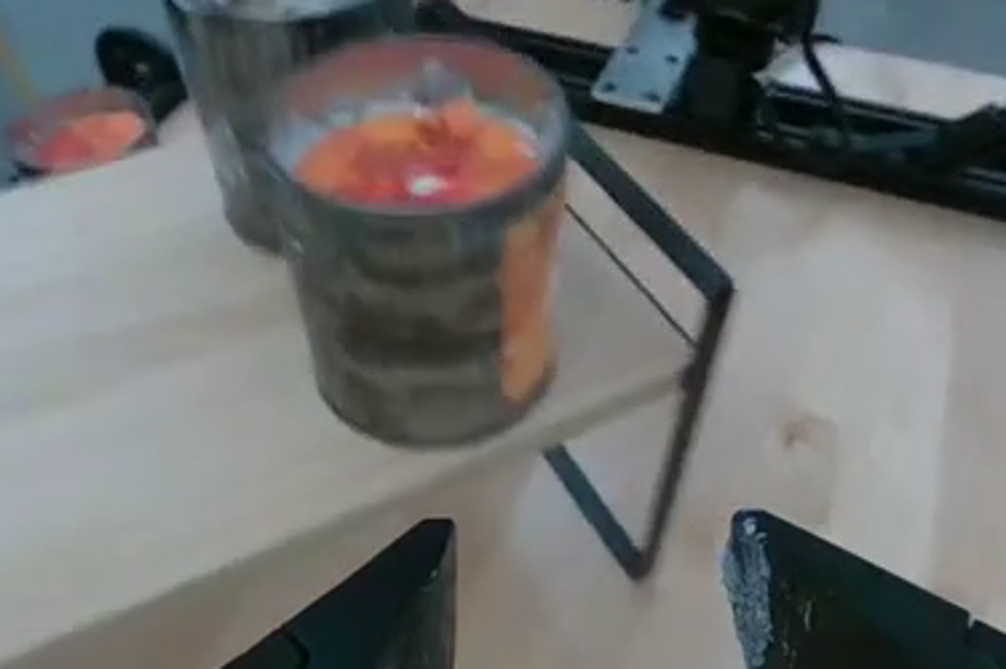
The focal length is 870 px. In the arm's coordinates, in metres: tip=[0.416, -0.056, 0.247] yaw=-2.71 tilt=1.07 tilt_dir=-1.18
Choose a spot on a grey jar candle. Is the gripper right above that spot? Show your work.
Grey jar candle: pixel (282, 25)
Where the gripper would land: below the image
Offset right in the image ≈ -0.072 m
Offset up in the image ≈ 0.181 m
Image right, in the arm's axes = (cos(yaw), sin(yaw)) = (cos(-2.71), sin(-2.71)) = (-0.908, -0.418)
Image up, in the arm's axes = (-sin(yaw), cos(yaw)) = (0.418, -0.908)
Move = offset right * image right + offset up * image up = -0.072 * (-0.908, -0.418) + 0.181 * (0.418, -0.908) = (0.141, -0.134) m
Goal = tip + move = (0.416, -0.056) + (0.141, -0.134) = (0.557, -0.190) m
Length of the move = sqrt(0.141^2 + (-0.134)^2) = 0.195 m
Lined up (within 0.02 m)? 0.195 >= 0.02, so no
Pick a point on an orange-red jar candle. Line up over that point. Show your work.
Orange-red jar candle: pixel (424, 236)
Where the gripper would land: below the image
Offset right in the image ≈ -0.027 m
Offset up in the image ≈ 0.098 m
Image right, in the arm's axes = (cos(yaw), sin(yaw)) = (cos(-2.71), sin(-2.71)) = (-0.908, -0.418)
Image up, in the arm's axes = (-sin(yaw), cos(yaw)) = (0.418, -0.908)
Move = offset right * image right + offset up * image up = -0.027 * (-0.908, -0.418) + 0.098 * (0.418, -0.908) = (0.065, -0.078) m
Goal = tip + move = (0.416, -0.056) + (0.065, -0.078) = (0.481, -0.134) m
Length of the move = sqrt(0.065^2 + (-0.078)^2) = 0.102 m
Lined up before moving (within 0.02 m)? 0.102 >= 0.02, so no
